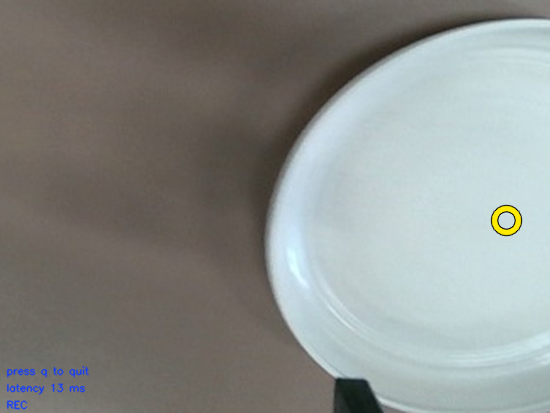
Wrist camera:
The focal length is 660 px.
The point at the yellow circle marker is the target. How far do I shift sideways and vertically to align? Approximately 15.8 centimeters right and 1.2 centimeters up.
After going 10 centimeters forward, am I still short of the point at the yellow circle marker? Yes.
